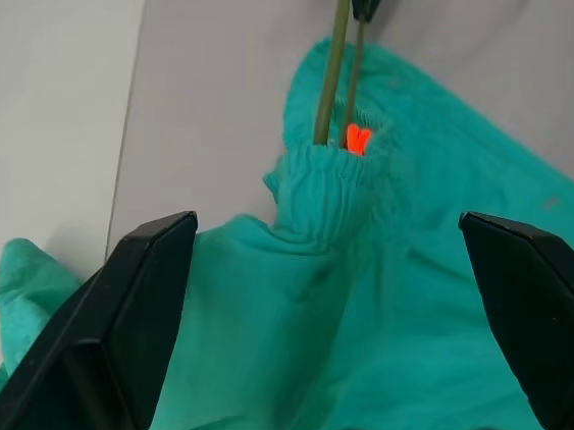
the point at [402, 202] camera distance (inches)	10.1
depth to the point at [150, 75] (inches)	14.0
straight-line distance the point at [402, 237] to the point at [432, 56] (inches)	5.8
